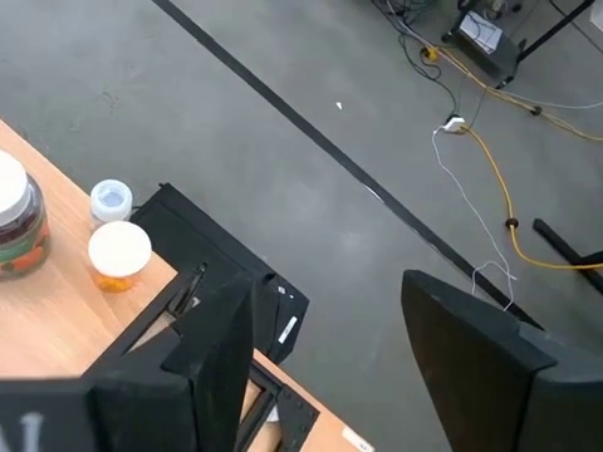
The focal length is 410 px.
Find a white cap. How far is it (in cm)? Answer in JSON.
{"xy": [119, 246], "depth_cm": 31.3}
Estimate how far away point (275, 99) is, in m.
2.00
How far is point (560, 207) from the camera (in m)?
2.64
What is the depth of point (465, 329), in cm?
7.6
